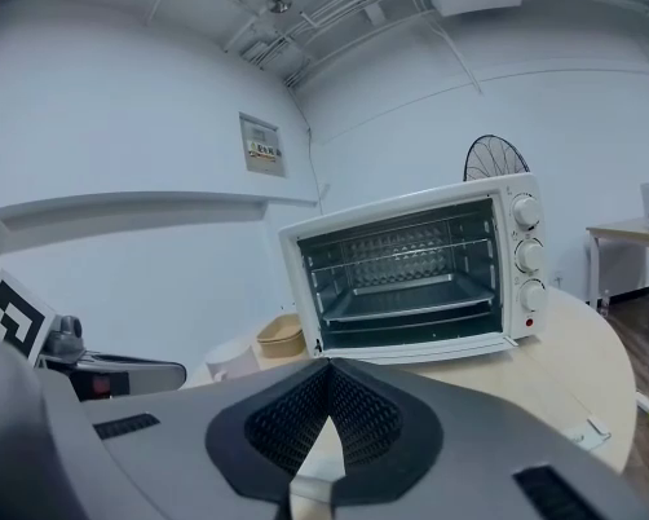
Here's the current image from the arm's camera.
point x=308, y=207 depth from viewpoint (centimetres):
191
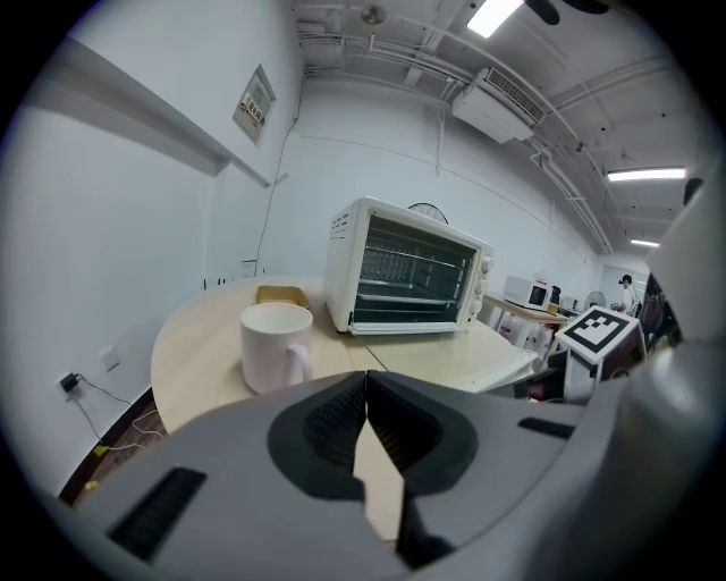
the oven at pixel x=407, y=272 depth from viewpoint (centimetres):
62
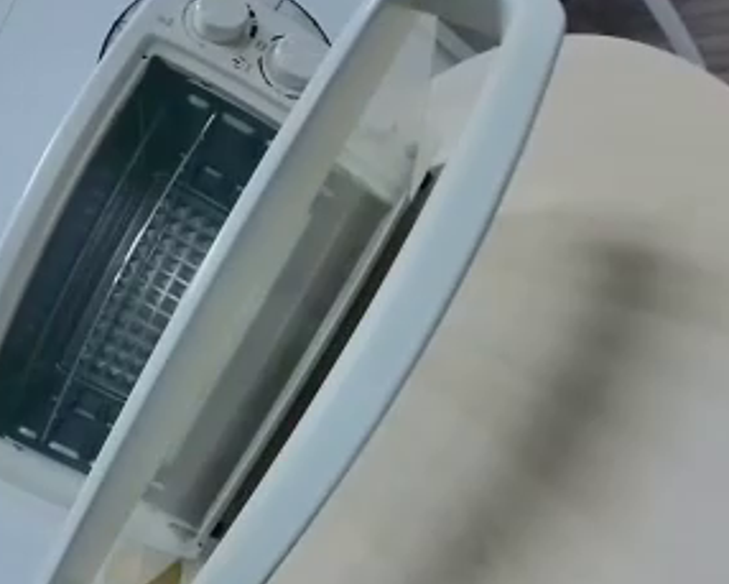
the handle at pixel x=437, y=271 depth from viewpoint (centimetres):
10
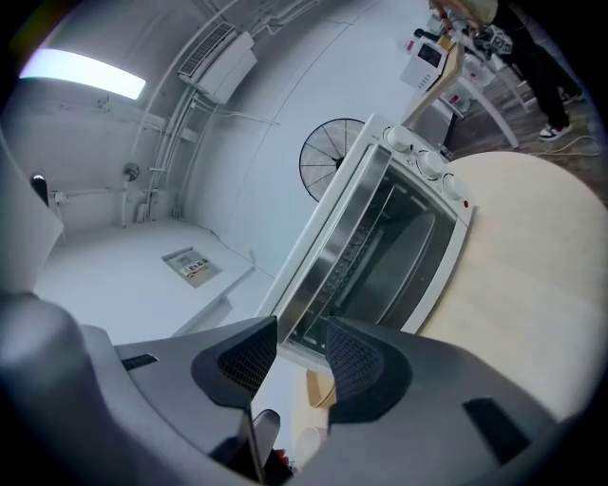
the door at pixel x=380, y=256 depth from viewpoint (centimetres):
34
